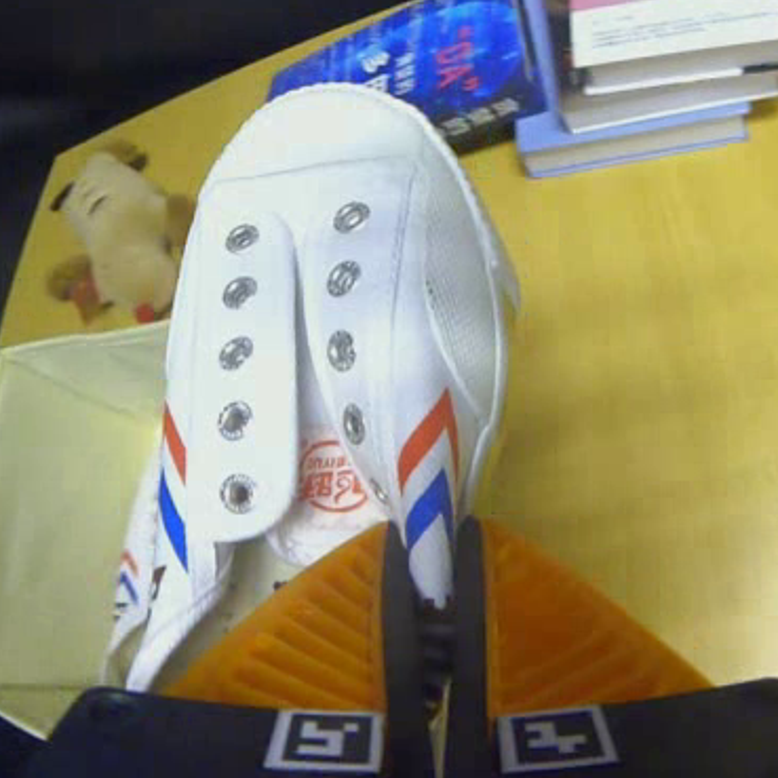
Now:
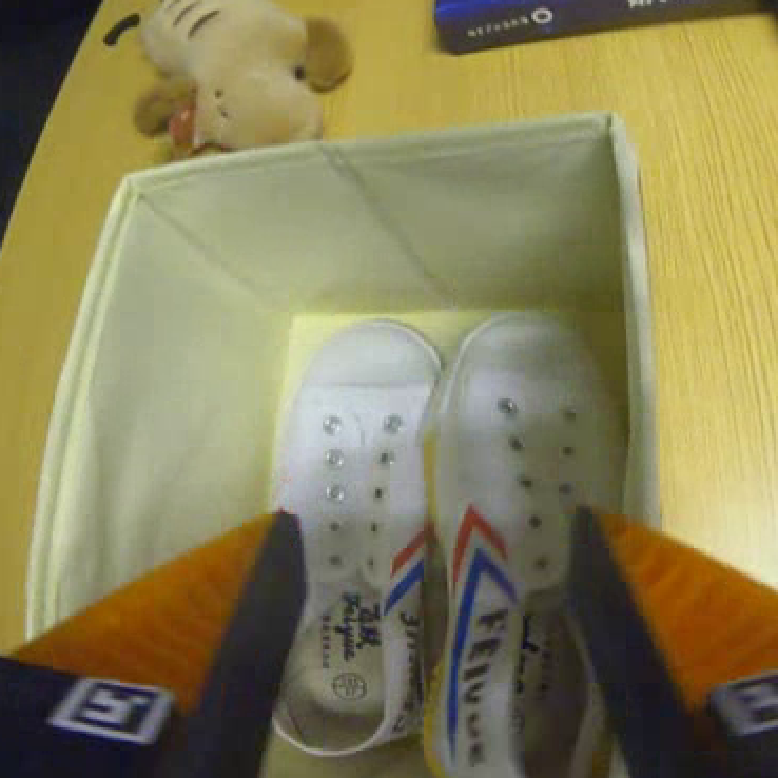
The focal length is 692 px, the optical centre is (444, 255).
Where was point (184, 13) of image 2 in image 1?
[85, 197]
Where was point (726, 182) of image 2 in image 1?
hidden
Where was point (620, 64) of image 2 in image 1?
hidden
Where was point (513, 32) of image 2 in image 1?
hidden
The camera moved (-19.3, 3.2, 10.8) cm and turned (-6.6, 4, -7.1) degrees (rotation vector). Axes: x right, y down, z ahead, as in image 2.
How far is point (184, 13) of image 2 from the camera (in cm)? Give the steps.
In image 1: (85, 197)
Lens distortion: too large to triangulate
Depth by eye ~ 50.4 cm
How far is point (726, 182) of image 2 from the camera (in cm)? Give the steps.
In image 1: hidden, so can't triangulate
Depth by eye ~ 37.7 cm
